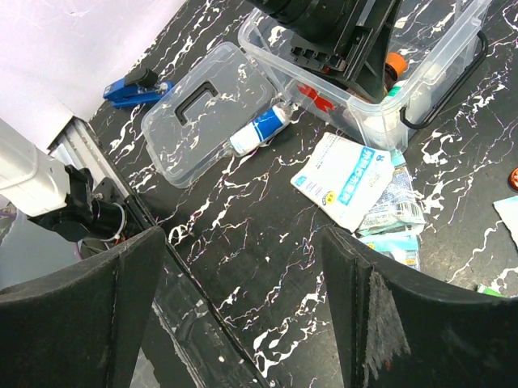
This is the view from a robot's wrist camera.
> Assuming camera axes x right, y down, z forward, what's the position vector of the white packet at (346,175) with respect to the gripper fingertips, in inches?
(4.2, -1.6, 8.6)
